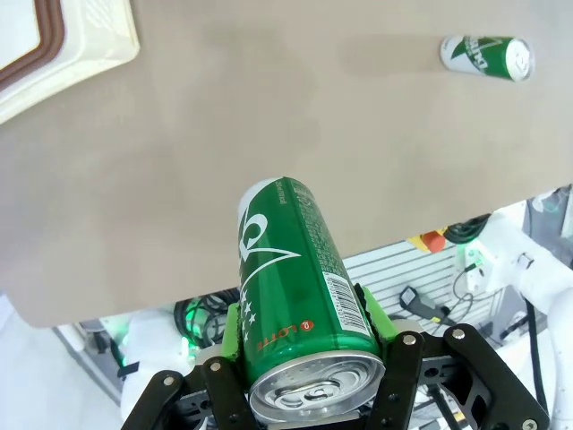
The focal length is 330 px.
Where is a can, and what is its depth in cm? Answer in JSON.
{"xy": [311, 349], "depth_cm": 10.7}
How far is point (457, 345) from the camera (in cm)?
10.7
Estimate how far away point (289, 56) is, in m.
0.347
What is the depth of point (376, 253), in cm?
67.8
